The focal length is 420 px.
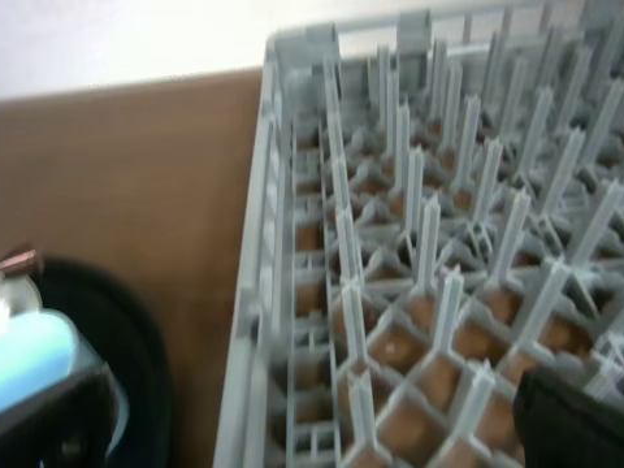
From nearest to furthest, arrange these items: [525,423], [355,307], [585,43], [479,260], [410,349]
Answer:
1. [525,423]
2. [355,307]
3. [410,349]
4. [479,260]
5. [585,43]

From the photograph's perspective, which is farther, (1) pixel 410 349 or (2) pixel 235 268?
(2) pixel 235 268

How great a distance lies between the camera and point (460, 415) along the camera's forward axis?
209mm

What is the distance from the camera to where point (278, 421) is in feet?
0.86

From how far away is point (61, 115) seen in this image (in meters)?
0.61

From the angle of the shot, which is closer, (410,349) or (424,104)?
(410,349)

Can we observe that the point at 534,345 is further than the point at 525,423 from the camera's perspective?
Yes

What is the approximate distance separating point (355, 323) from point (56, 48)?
61.5cm

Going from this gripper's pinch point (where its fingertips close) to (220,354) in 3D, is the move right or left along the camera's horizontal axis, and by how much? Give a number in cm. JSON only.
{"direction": "left", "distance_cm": 6.8}

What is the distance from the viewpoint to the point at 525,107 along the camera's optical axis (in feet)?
1.43

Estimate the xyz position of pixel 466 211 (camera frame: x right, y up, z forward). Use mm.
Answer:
(134, 20, 367)

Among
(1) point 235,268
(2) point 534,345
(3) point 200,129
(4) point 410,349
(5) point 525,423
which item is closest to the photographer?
(5) point 525,423

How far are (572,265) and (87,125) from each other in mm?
593

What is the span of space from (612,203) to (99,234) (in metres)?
0.43

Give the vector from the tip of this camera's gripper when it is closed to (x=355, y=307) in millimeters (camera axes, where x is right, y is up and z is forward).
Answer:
(24, -6, 139)

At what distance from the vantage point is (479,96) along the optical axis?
466 mm

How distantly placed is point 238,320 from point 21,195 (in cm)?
41.8

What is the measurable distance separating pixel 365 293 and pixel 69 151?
0.44m

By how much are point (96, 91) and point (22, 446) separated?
2.272 ft

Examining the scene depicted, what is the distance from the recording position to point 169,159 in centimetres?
49.5

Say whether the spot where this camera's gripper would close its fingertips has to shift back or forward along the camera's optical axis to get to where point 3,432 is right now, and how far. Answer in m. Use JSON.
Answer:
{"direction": "back", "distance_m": 0.032}

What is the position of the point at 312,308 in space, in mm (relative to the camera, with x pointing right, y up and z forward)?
(1, -57, 321)

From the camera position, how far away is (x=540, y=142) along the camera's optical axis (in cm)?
39.5

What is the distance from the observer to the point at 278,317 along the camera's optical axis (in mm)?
269

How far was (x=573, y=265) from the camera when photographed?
0.972 ft

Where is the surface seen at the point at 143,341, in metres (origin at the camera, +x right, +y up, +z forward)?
(-0.129, -0.082, 0.322)

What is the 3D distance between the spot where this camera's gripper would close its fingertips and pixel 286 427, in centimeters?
17.9
